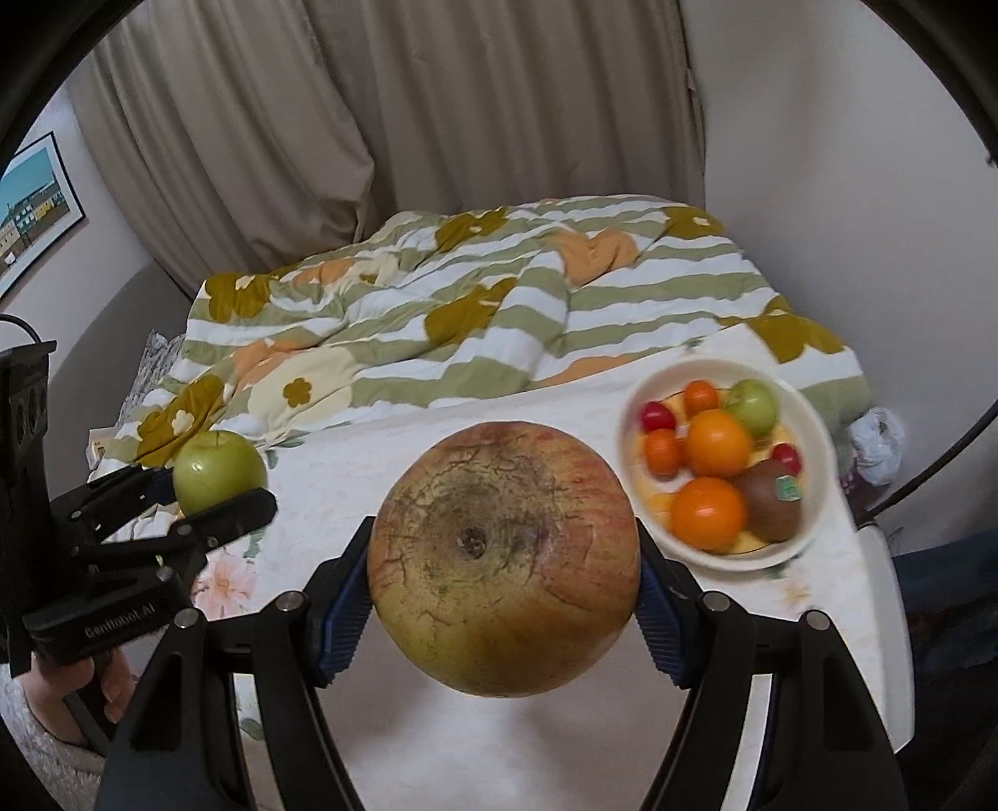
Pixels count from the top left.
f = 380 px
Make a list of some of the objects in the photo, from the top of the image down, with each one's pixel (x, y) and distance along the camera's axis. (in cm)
1. striped floral blanket: [430, 310], 76.9 cm
2. orange fruit: [699, 396], 29.2 cm
3. small red fruit: [654, 415], 29.8 cm
4. white bowl: [812, 438], 25.0 cm
5. orange fruit: [716, 444], 24.1 cm
6. orange fruit: [662, 452], 27.2 cm
7. small red fruit: [786, 453], 24.4 cm
8. brown kiwi: [771, 495], 21.5 cm
9. orange fruit: [708, 514], 21.5 cm

